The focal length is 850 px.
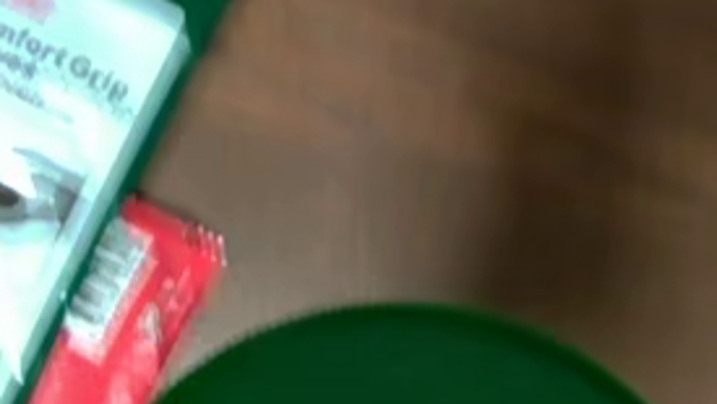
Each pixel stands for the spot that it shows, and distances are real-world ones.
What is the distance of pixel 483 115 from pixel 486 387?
0.157 metres

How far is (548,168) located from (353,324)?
0.155 metres

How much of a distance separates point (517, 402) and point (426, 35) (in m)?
0.166

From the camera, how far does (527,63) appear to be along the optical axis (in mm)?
231

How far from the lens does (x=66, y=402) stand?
232 millimetres

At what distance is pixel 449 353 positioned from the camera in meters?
0.084

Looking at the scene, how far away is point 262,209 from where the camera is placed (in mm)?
237

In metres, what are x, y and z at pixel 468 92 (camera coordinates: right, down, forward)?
(0.030, -0.030, 0.233)

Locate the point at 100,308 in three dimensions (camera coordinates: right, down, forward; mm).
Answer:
(-70, 29, 232)

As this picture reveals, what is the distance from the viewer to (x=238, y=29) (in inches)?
9.44

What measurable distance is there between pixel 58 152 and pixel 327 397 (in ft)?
0.559

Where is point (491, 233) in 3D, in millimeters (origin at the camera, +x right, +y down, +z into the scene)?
(37, 9, 230)

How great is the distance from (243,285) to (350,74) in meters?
0.066

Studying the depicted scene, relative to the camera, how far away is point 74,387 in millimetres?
232

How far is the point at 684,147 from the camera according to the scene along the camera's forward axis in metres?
0.226

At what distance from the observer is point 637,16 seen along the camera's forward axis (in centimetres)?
22.8

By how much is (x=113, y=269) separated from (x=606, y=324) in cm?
13.5

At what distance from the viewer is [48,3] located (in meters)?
0.233
